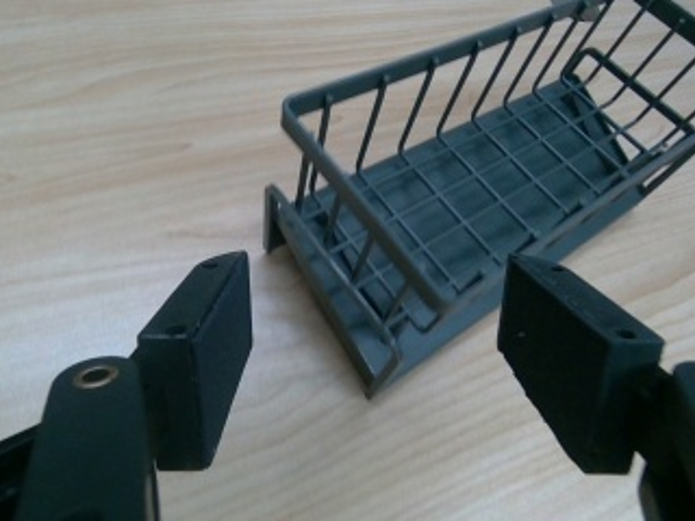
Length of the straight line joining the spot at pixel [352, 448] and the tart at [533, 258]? I can't see the tart here.
I'd like the distance from the camera to the basket at [526, 163]. Approximately 29.6 cm.
